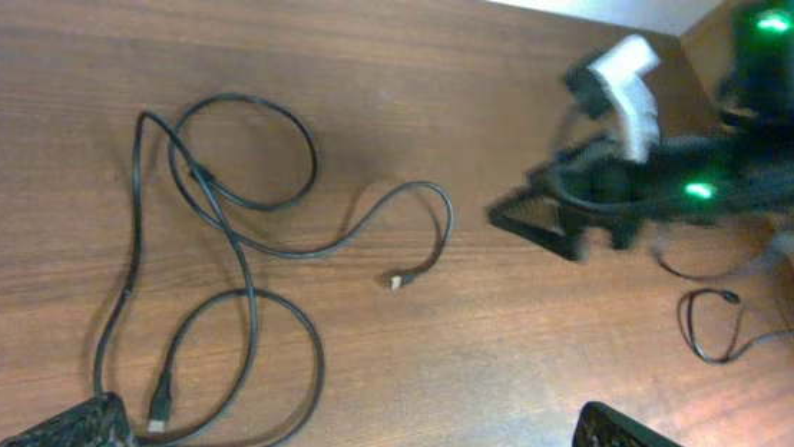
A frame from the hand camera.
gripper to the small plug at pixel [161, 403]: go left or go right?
My answer: left.

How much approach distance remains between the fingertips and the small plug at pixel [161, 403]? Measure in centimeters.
Approx. 21.1 centimetres.

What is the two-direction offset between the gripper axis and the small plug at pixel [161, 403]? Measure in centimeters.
Go 16.0 centimetres to the left and 19.5 centimetres down.

